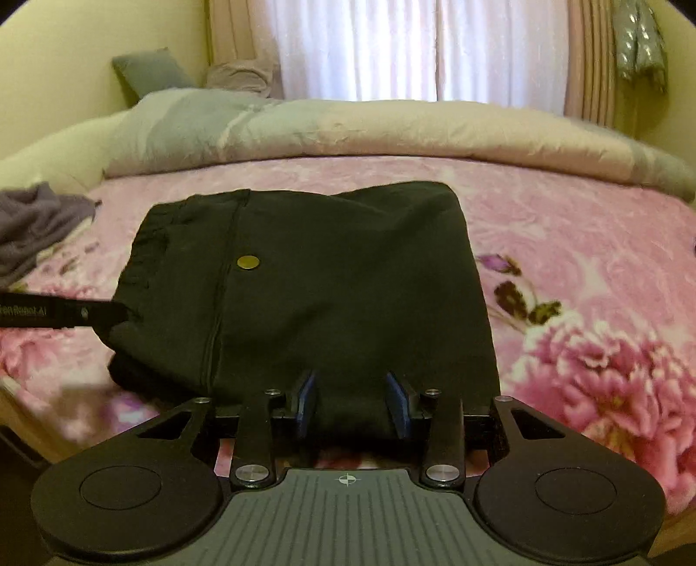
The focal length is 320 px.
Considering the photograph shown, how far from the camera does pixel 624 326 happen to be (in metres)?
0.211

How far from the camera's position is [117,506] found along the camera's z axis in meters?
0.038

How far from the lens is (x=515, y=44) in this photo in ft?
3.994

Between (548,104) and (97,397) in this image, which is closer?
(97,397)

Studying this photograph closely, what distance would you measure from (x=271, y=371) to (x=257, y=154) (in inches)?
29.09

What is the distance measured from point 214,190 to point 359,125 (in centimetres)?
36.1

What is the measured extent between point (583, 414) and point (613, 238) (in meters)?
0.348

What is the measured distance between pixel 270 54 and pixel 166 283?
201.5 centimetres

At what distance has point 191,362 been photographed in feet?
0.476

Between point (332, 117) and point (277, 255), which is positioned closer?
point (277, 255)

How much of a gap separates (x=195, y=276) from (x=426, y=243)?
0.142m

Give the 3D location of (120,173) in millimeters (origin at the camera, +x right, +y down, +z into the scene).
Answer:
(-763, -427, 833)

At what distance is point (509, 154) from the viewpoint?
61.4cm

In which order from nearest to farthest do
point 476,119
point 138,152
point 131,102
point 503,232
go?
point 503,232, point 476,119, point 138,152, point 131,102

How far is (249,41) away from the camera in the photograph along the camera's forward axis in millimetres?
1464

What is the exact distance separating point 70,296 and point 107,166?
0.845 m

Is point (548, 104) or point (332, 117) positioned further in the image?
point (548, 104)

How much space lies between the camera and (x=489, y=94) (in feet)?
4.821

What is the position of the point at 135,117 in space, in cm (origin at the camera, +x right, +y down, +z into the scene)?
(-73.4, -62.9, 80.8)

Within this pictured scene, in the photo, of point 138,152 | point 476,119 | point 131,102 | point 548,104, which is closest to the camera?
point 476,119

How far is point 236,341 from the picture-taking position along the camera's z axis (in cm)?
15.0

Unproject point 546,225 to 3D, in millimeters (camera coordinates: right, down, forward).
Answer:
(269, -102, 377)

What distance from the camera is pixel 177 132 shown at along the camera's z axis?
765 millimetres
